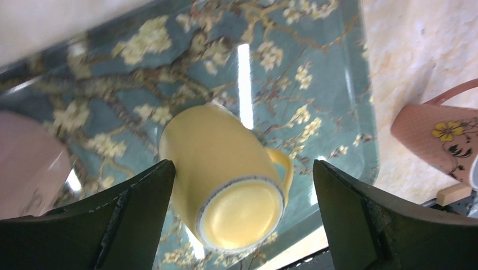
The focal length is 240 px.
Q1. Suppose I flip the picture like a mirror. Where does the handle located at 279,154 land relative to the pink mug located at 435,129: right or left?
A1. right

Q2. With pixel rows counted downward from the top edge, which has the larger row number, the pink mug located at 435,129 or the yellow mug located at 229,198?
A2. the yellow mug

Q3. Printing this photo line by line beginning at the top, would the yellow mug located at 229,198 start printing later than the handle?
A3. yes

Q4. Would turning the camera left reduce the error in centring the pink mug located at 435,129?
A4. no

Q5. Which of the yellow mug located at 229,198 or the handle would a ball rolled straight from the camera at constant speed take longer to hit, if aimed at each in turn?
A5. the handle

